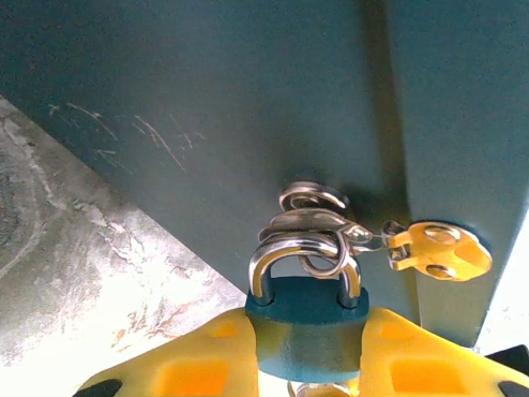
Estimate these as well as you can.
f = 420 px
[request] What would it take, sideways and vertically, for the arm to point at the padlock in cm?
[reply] right: 0.1 centimetres; up: 0.7 centimetres
